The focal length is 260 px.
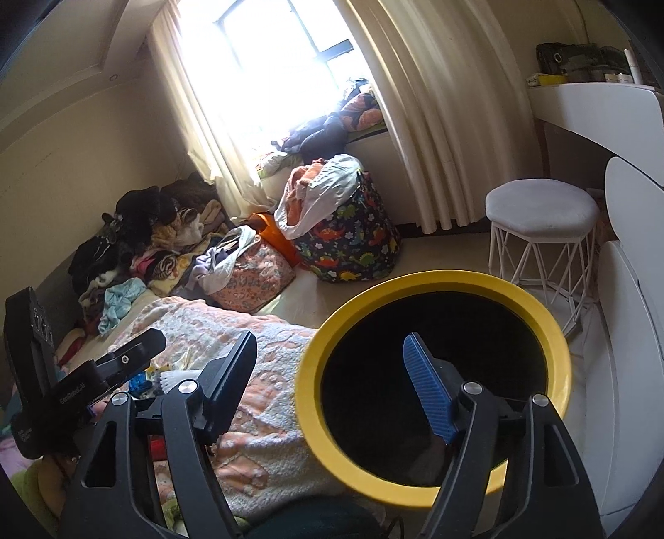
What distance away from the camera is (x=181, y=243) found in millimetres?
1596

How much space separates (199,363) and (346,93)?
153.2cm

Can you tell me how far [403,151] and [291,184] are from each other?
553mm

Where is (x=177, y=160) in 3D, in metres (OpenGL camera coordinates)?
(-1.652, 1.203, -2.190)

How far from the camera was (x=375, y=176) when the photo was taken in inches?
50.80

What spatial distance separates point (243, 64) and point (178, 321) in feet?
8.679

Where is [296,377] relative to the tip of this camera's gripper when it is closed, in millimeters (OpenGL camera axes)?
(-35, -67, -104)

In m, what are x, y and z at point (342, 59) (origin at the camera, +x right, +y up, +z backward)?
(0.098, 1.702, -1.506)

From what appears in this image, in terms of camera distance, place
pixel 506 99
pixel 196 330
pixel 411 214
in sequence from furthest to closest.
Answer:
1. pixel 411 214
2. pixel 506 99
3. pixel 196 330

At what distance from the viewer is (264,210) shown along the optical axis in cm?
174.7

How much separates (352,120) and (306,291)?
3.284 ft

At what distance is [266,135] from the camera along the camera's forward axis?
196.5 centimetres

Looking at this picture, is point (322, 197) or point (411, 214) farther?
point (411, 214)

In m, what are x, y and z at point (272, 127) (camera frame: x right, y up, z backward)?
(-0.522, 1.285, -1.965)

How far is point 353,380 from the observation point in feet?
0.926

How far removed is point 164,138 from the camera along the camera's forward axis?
203.9cm

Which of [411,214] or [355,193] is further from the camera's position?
[411,214]

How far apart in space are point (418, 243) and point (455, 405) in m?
1.389

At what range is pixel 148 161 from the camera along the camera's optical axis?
195.7cm

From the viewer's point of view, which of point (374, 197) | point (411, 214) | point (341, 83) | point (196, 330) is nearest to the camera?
point (196, 330)

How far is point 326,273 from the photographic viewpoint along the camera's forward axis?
1344mm

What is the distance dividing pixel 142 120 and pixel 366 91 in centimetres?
241.3

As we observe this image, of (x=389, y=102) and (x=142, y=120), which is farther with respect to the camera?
(x=142, y=120)

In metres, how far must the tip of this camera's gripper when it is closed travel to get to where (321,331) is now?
0.157

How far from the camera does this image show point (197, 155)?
67.09 inches

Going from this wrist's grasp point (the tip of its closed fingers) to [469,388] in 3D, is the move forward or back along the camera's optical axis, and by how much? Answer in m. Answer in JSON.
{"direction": "back", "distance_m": 0.058}

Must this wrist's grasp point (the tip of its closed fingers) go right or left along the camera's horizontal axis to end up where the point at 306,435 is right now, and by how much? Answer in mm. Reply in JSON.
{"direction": "left", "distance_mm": 21}
